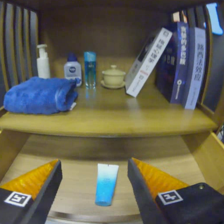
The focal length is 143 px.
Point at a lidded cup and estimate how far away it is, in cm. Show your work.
Position in the image: (113, 76)
Edge pixels: (102, 76), (124, 78)
Size in pixels = √((124 - 102)² + (78 - 76)²) = 22 px
Real size ≈ 7.2 cm
Distance = focal length × real size / size in pixels = 143 × 7.2 / 22 = 46.8 cm
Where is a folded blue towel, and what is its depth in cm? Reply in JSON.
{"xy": [40, 95], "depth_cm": 29.5}
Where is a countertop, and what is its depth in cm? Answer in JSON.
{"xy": [111, 117], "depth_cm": 30.8}
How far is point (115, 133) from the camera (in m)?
0.258
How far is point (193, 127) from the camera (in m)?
0.258
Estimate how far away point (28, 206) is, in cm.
5.8
